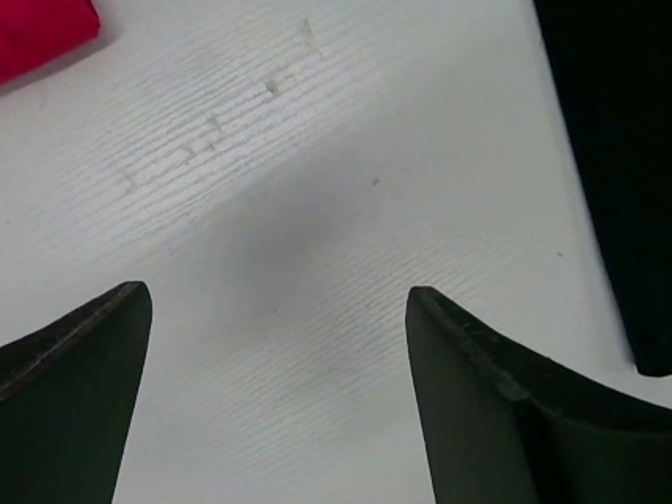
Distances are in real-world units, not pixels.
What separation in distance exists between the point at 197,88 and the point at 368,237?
0.102 m

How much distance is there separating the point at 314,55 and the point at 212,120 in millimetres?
53

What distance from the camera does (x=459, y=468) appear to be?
107 millimetres

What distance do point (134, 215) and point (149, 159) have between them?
0.027 m

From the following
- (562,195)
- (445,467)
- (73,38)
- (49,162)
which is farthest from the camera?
(562,195)

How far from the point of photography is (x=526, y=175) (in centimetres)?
28.4

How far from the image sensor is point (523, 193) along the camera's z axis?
0.285m

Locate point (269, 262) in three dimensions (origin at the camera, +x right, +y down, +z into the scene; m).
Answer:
(-0.031, 0.005, 0.280)

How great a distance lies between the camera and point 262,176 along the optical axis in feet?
0.900

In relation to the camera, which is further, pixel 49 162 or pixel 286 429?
pixel 286 429

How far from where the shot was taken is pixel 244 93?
0.879 ft

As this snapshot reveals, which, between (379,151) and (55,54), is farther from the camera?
(379,151)

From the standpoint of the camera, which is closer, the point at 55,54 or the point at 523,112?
the point at 55,54

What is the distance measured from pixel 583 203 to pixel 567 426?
0.243 meters

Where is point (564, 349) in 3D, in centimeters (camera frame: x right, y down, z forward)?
(10.8, 4.6, 29.9)

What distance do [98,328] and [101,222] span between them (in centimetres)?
17.2

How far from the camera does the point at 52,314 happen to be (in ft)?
0.904

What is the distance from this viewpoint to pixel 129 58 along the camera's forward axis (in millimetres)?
261

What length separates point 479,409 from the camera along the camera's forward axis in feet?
0.311

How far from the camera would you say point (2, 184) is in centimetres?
26.5

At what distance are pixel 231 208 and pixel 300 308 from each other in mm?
56

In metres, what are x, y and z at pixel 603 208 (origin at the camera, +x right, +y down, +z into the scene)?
(0.123, -0.020, 0.288)

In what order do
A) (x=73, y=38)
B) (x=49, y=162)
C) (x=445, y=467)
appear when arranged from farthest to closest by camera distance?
(x=49, y=162)
(x=73, y=38)
(x=445, y=467)
